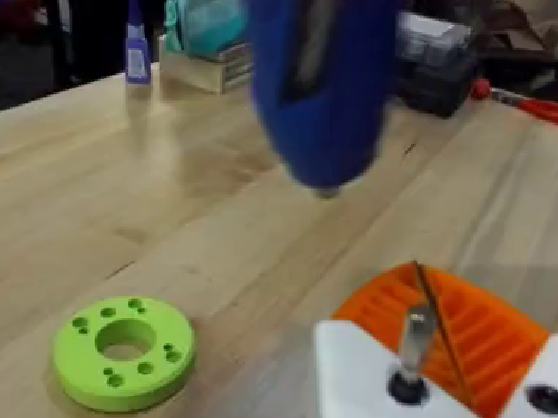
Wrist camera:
Q1. width of the lime-green disc? Use inches. Just the number.
A1. 3.4

Q2. Estimate the distance from the camera to the lime-green disc. Use inches. Just the number.
A2. 12.9

